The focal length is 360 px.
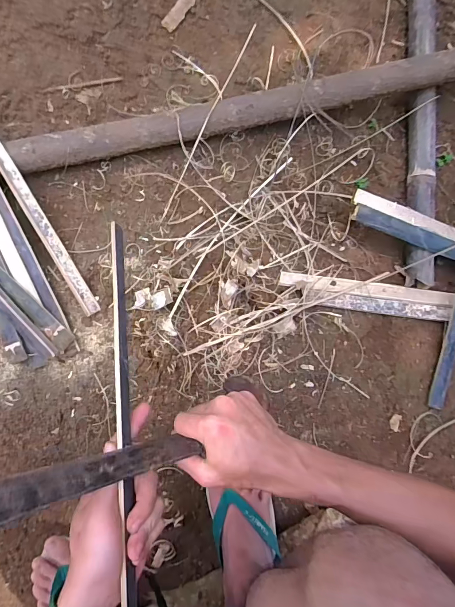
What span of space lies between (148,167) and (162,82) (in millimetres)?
178

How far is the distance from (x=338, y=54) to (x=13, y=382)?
0.886 metres

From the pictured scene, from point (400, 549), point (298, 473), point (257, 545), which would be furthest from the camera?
point (257, 545)

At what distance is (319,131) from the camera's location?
717mm

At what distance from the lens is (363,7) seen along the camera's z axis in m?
0.744

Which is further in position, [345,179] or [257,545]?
[345,179]

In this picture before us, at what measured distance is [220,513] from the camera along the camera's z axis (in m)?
0.574

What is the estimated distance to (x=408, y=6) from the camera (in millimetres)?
747

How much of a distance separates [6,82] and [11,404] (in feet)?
1.975

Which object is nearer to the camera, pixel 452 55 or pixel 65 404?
pixel 65 404

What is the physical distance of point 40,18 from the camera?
0.649 meters

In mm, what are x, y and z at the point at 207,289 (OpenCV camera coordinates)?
(-41, -26, 642)

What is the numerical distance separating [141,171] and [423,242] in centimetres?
53.1

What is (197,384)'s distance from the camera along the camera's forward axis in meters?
0.627

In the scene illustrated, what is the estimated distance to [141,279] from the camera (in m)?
0.631

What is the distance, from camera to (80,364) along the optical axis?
602mm

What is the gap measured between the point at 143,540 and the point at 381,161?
2.487ft

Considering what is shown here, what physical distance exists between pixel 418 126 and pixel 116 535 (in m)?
0.821

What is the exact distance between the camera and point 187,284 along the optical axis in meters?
0.638

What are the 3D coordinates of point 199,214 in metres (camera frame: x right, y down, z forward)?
(-0.058, -0.168, 0.665)

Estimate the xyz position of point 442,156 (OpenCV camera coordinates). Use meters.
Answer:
(0.415, -0.290, 0.742)

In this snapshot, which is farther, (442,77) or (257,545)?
(442,77)

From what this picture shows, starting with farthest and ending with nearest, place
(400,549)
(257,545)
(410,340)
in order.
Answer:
(410,340) > (257,545) > (400,549)
